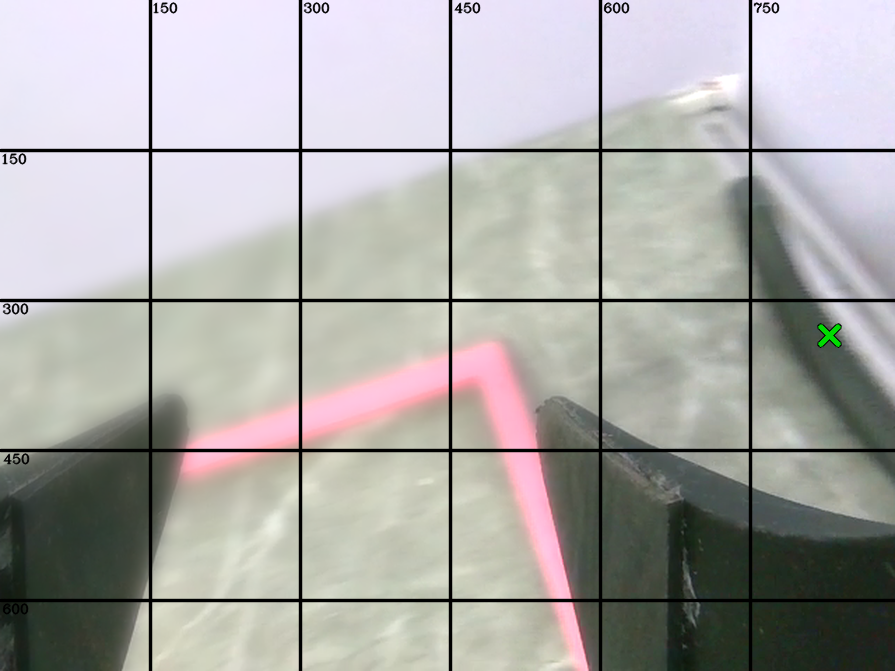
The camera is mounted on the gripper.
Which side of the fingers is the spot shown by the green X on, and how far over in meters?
The side-to-side move that centers the gripper on the spot shown by the green X is 0.250 m right.
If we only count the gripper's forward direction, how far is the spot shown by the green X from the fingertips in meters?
Measured along the approach axis, the fingertips are short of the spot shown by the green X by 0.130 m.
